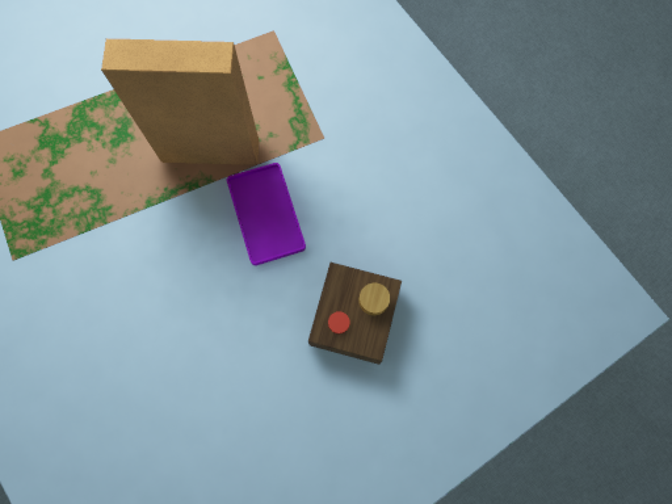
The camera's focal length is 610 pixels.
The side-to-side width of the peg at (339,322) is 28 millimetres.
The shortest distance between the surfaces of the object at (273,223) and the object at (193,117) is 9 millimetres.
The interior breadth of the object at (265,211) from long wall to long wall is 76 millimetres.
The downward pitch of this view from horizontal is 74°.
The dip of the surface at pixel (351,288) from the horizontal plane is 0°.
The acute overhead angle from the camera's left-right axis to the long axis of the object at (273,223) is 72°.
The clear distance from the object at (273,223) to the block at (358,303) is 47 millimetres.
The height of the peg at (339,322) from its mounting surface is 7 millimetres.
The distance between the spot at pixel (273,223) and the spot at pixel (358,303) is 180 millimetres.
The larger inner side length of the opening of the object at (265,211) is 134 millimetres.
